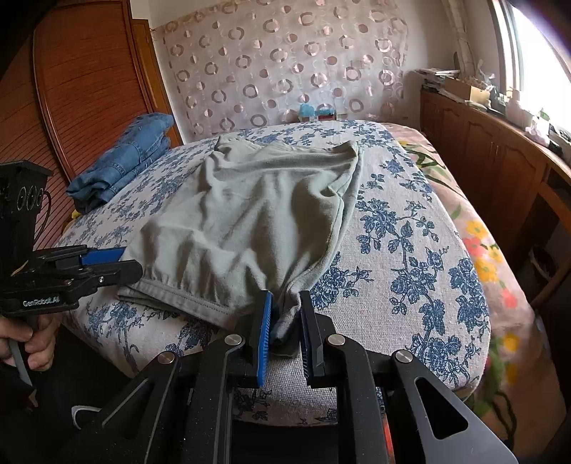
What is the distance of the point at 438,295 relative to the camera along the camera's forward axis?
0.117 meters

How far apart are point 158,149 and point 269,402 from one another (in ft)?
1.886

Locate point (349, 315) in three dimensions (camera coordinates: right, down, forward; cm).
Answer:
(3.9, 4.1, 12.3)

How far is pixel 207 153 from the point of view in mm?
393

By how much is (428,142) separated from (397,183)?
109.6 centimetres

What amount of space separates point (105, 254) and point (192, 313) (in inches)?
3.74

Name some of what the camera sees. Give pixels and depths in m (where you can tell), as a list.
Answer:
- pants (256, 213): 0.192 m
- wooden cabinet (499, 160)
- wooden headboard (89, 89)
- patterned curtain (286, 71): 1.534 m

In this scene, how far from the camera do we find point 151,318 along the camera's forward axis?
14.3 cm

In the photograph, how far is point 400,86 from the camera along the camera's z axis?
140.1 cm

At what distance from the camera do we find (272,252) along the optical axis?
0.512ft

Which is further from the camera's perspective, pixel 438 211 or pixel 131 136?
pixel 131 136

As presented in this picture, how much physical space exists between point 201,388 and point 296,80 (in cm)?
215.4

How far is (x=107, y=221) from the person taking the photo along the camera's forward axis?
0.288 meters

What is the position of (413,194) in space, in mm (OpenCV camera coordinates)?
(132, -52, 197)

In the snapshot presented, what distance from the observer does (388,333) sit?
0.360ft

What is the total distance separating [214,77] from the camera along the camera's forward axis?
1607 mm

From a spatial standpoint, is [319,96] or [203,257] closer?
[203,257]

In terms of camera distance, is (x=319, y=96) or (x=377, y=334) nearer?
(x=377, y=334)
